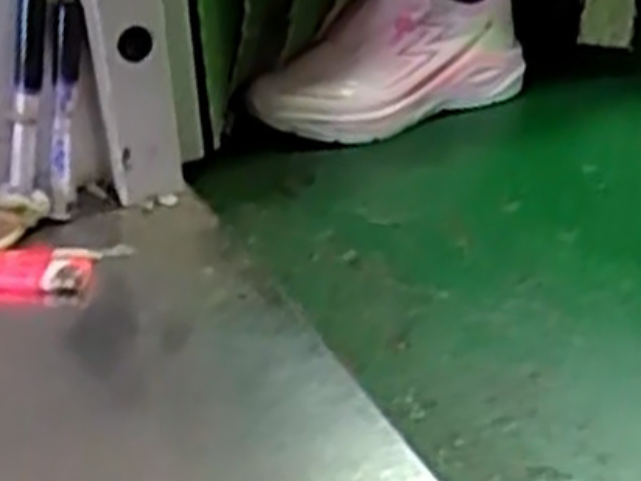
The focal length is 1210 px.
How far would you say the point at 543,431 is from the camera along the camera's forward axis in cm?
60.3

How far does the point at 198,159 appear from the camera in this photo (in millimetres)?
813

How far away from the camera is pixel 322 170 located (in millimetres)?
854

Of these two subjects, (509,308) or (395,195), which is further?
(395,195)

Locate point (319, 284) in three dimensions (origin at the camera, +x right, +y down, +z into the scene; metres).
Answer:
(0.000, 0.027, 0.762)

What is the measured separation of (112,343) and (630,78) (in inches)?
20.36

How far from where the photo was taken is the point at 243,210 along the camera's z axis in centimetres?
80.5

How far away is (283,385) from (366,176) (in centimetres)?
28.2

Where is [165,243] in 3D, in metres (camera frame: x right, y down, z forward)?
(-0.094, 0.002, 0.748)

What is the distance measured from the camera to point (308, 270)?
2.574 feet

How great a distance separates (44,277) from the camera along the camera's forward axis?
0.69 metres

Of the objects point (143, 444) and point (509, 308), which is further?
point (509, 308)

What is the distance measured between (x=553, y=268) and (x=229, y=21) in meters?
0.27

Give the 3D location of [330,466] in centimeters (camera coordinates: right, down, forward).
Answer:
(0.5, 10.1, 54.5)

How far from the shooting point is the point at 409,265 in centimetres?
75.4

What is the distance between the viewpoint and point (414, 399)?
2.050 ft

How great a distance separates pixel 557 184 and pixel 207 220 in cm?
23.7

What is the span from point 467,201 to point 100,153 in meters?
0.24

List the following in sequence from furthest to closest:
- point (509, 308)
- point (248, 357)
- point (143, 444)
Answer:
point (509, 308), point (248, 357), point (143, 444)

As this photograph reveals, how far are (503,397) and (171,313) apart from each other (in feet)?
0.62

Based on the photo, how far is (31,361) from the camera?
65.5 cm

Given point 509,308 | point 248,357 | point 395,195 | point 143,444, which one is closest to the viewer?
point 143,444

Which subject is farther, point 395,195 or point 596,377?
point 395,195
